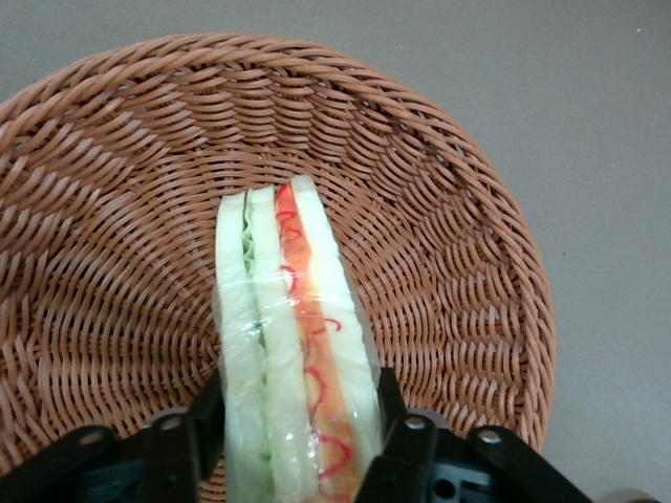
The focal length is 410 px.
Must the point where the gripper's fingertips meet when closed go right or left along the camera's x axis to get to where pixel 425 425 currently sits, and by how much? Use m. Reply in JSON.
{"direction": "right", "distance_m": 0.036}

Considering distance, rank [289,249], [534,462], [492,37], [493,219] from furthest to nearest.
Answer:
[492,37] → [493,219] → [289,249] → [534,462]

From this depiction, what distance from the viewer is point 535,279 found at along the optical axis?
19.5 cm

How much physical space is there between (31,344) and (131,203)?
8.4cm

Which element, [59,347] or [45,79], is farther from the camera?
[59,347]

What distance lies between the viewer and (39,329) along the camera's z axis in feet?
0.659

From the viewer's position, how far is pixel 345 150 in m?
0.214

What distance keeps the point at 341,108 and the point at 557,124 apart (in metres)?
0.159

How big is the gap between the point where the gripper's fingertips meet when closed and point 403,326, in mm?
80

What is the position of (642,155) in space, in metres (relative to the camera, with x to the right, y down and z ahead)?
(0.206, -0.069, 0.274)

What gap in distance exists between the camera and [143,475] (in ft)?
0.290

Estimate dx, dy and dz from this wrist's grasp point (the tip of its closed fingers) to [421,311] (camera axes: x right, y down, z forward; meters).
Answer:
(0.059, -0.022, 0.065)

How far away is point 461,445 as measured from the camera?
0.364 ft

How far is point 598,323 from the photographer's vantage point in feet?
0.882

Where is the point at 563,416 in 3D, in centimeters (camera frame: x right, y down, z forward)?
(14.8, 10.5, 26.5)

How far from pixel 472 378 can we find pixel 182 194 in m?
0.183

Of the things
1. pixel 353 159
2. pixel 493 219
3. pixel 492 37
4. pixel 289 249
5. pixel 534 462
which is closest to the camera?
pixel 534 462

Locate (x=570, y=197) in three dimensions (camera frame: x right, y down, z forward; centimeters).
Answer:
(15.3, -3.9, 26.5)

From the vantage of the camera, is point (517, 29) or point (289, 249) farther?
point (517, 29)

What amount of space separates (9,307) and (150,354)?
0.067 meters

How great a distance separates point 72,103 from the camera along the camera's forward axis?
6.56 inches

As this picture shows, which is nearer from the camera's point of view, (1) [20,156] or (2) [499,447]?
(2) [499,447]

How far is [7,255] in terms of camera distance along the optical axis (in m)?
0.185

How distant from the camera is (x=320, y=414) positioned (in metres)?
0.128

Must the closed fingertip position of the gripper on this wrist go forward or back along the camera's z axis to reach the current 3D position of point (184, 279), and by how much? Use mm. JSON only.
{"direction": "forward", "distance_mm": 50}

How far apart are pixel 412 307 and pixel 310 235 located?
0.298 ft

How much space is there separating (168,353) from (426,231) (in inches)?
6.01
